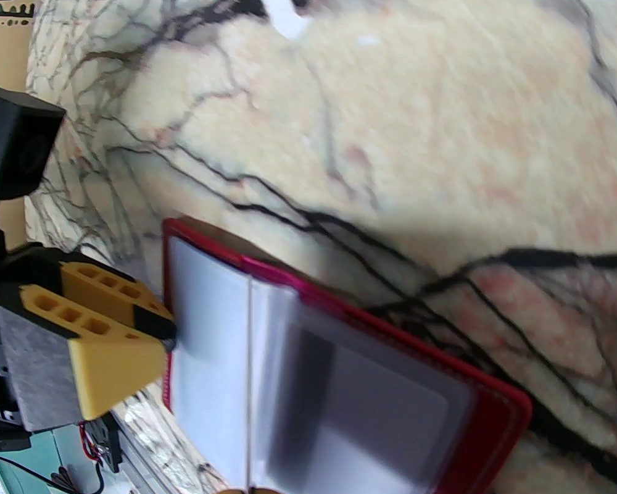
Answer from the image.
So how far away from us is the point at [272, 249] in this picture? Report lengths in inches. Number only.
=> 5.3
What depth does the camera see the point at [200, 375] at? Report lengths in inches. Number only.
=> 6.4
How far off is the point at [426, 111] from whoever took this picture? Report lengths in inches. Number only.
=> 3.6
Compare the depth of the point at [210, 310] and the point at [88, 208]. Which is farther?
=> point at [88, 208]
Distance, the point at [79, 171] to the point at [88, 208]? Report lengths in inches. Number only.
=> 1.3
